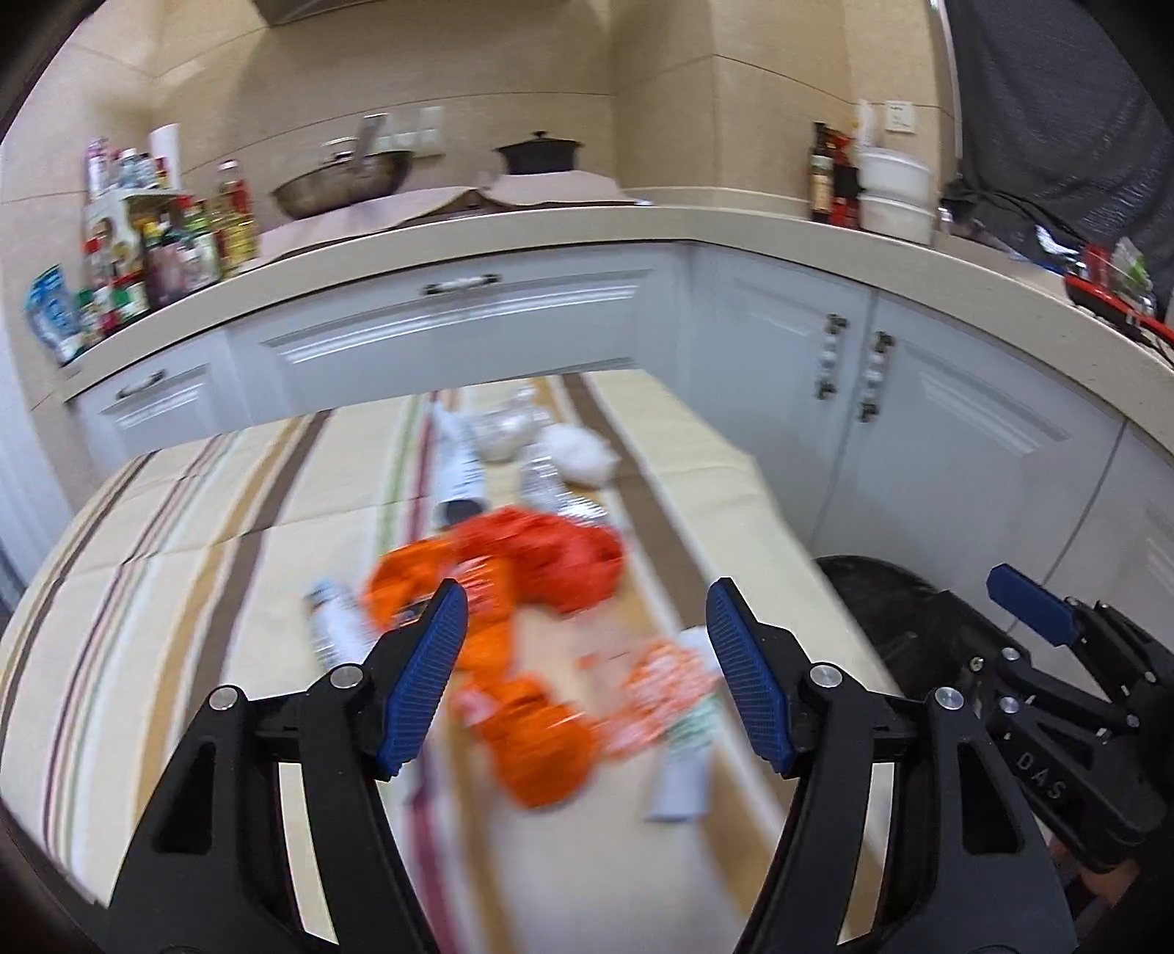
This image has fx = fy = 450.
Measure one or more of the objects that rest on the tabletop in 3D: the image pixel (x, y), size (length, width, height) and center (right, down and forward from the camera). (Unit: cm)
1. orange plastic bag: [543, 751], [5.2, 3.8, 3.5], [-2.0, 10.0, 15.0] cm

